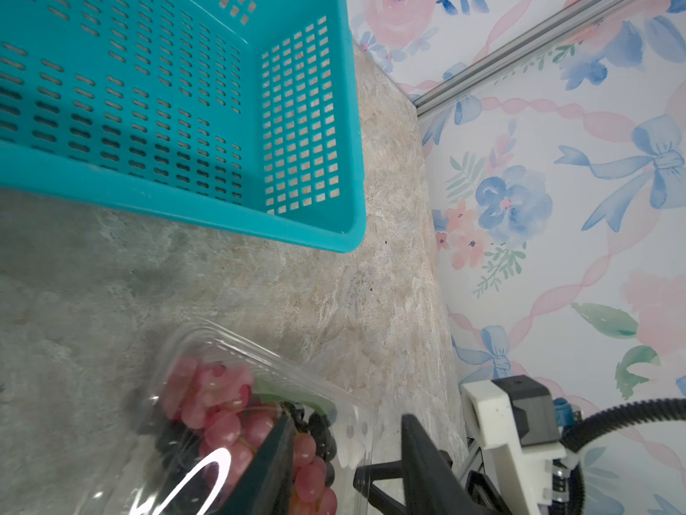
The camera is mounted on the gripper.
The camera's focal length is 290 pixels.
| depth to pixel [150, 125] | 217 millimeters |
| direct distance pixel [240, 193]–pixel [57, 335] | 156 millimeters |
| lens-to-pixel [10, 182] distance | 87 millimeters |
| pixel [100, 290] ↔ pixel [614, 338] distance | 679 millimeters |
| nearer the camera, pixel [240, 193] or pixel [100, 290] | pixel [100, 290] |
